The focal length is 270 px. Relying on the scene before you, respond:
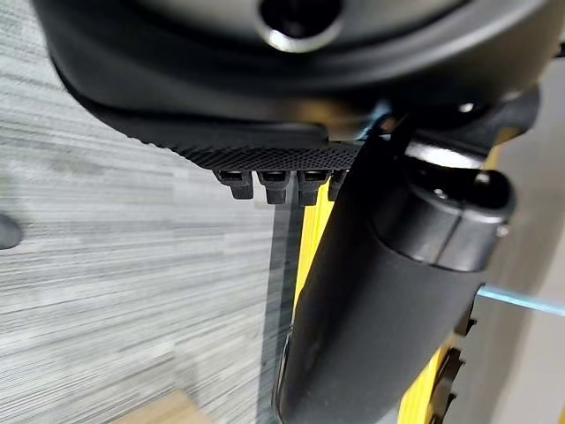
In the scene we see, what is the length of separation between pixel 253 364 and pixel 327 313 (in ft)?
3.668

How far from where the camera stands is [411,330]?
0.215 ft

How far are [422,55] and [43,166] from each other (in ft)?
2.503

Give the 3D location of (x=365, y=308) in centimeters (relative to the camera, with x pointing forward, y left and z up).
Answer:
(6.5, -1.7, -2.1)

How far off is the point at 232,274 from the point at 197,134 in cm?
89.5

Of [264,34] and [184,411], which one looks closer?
[264,34]

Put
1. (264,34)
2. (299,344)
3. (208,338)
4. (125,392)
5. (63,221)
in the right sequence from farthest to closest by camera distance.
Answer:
(208,338) > (125,392) > (63,221) > (299,344) > (264,34)

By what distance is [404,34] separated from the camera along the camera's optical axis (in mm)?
40

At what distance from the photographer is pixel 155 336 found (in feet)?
2.519

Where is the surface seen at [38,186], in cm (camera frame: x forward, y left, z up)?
(56.0, 54.2, 7.4)

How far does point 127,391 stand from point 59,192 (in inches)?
21.89

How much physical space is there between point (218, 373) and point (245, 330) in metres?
0.161

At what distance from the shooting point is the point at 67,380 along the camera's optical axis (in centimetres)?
63.7

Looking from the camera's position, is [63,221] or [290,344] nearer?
[290,344]

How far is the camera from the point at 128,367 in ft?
2.388

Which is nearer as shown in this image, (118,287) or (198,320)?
(118,287)

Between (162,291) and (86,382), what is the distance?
266mm

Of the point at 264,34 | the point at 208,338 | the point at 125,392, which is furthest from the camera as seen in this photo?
the point at 208,338

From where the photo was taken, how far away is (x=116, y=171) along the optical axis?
64.8cm

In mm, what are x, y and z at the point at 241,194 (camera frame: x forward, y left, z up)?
(167, 34, 17)

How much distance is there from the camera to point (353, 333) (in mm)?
70

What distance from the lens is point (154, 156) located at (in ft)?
2.295

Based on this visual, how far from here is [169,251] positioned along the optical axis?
2.489 feet
